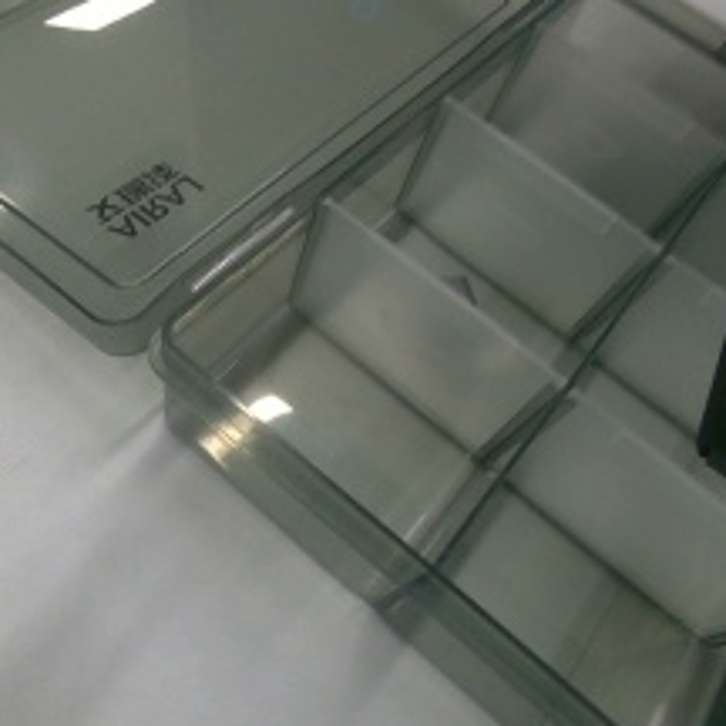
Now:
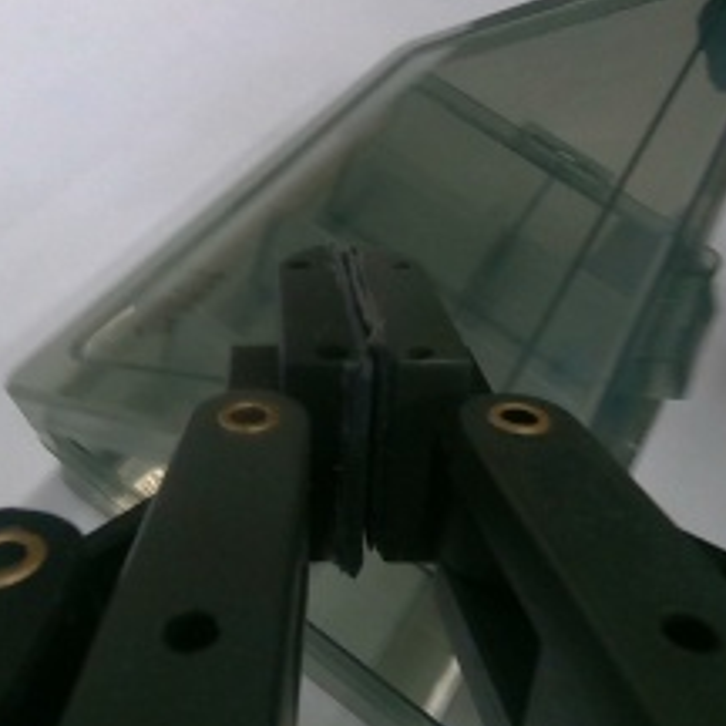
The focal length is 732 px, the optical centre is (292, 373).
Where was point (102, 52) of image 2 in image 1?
out of view
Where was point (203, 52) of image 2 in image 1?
out of view
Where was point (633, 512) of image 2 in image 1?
on the gripper
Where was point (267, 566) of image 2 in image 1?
on the gripper
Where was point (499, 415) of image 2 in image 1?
on the gripper
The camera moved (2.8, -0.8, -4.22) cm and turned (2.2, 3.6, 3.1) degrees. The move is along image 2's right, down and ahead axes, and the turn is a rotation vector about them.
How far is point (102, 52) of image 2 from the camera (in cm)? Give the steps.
Match in image 1: out of view, so can't triangulate
Depth by eye ~ 30.5 cm
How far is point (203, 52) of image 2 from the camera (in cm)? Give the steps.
Match in image 1: out of view, so can't triangulate
Depth by eye ~ 31.8 cm
